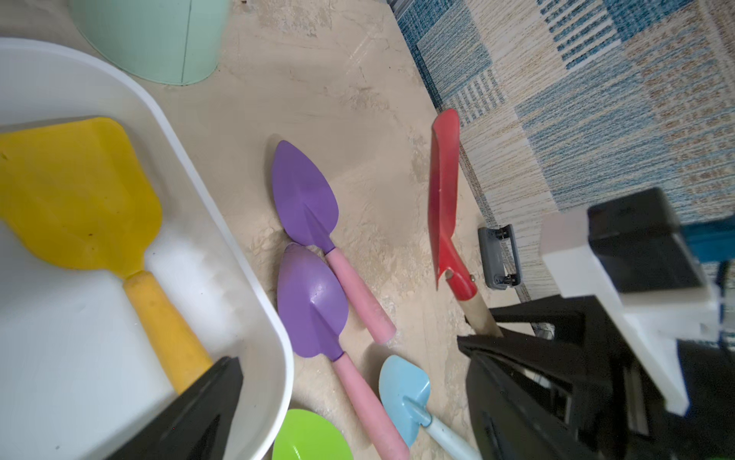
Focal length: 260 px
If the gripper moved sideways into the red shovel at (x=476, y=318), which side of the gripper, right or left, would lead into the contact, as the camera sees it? right
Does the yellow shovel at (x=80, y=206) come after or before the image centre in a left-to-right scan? before
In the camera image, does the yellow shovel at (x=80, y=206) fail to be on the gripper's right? yes
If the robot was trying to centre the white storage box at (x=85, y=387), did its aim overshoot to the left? no
